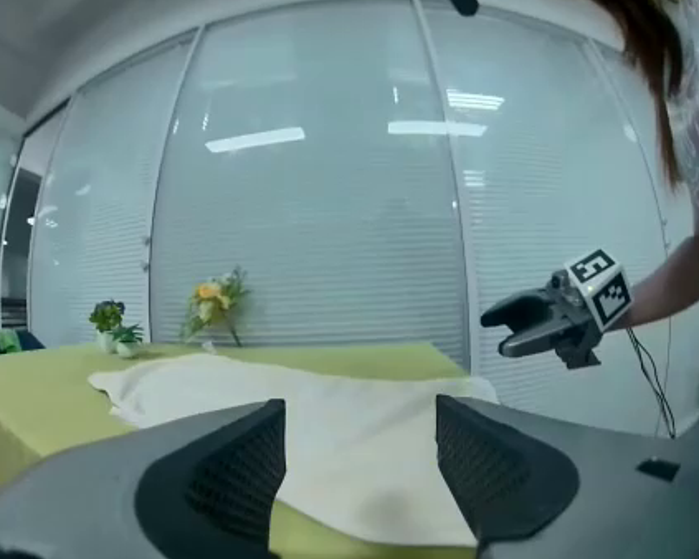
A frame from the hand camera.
What's the length of the vector from pixel (227, 305) to pixel (480, 191) (millimetres)? Just the number.
859

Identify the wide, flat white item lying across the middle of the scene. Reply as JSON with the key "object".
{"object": "white cloth"}

Say how far the towel at (318, 422) is from pixel (213, 75). I need it in millimetres. Just the number.
1308

Please report the distance between the lens and the towel at (318, 422). I need it in millimetres. Just the number.
267

What's the camera's distance to pixel (204, 247) (millimetres)? Just the number.
762

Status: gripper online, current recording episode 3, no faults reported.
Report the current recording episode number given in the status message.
Episode 3

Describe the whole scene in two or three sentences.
A white cloth is spread over a yellow-green surface, with small potted plants and yellow-orange flowers toward the back left. On the right, a person's arm reaches in beside a dark gripper-like device with black-and-white square markers. Tall glass panels with blinds and light reflections fill the background.

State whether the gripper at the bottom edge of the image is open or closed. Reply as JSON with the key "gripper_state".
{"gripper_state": "open"}

